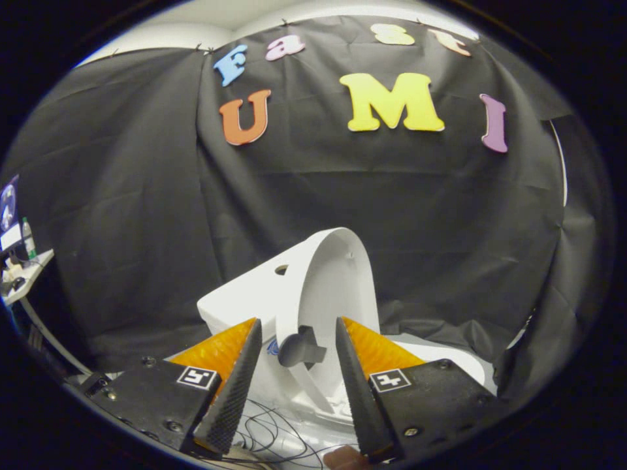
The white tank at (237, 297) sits 312 mm from the camera.
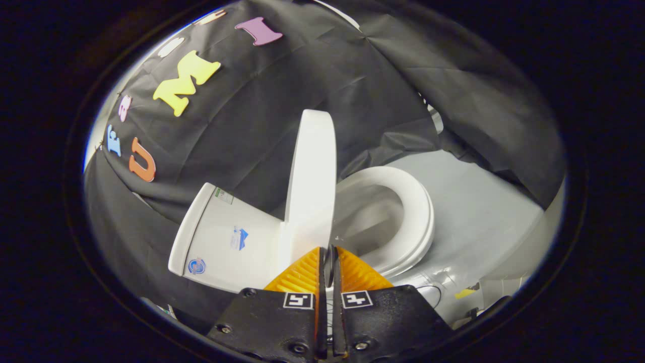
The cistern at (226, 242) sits 366 mm from the camera.
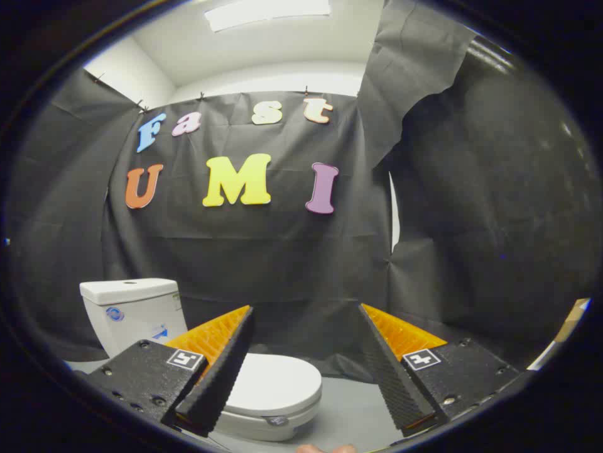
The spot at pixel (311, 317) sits 1062 mm from the camera.
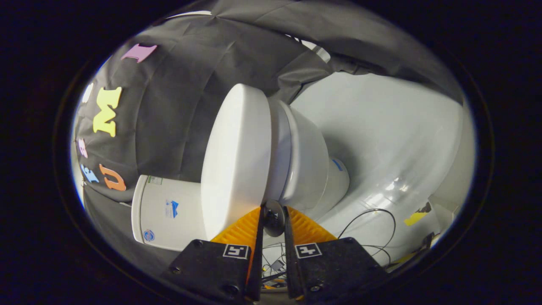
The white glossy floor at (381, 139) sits 375 mm from the camera.
